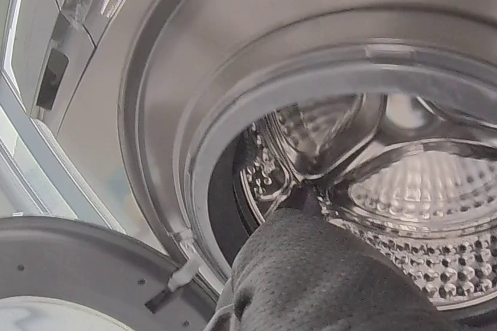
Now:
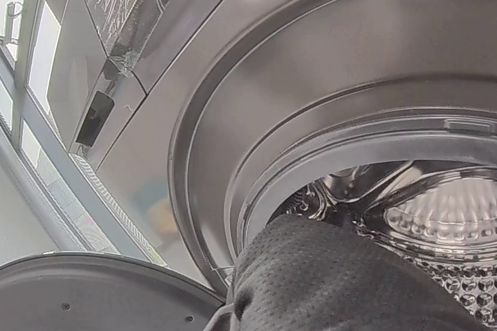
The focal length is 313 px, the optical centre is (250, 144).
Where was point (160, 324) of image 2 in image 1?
[113, 286]
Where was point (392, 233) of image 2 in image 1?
[356, 210]
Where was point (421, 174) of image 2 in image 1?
[384, 146]
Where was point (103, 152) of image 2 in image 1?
[61, 114]
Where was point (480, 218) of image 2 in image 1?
[445, 197]
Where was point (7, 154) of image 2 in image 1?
out of view
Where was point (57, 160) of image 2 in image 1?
[31, 143]
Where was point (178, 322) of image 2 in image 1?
[131, 285]
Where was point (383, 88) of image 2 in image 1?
[318, 20]
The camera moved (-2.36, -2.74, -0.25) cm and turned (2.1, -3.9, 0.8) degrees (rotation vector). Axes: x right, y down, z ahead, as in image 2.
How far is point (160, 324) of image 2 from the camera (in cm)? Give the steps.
Match in image 1: (113, 286)
Lens distortion: too large to triangulate
Depth by eye: about 28.8 cm
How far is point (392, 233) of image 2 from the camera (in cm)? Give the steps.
Match in image 1: (356, 210)
Lens distortion: too large to triangulate
Depth by eye: about 54.4 cm
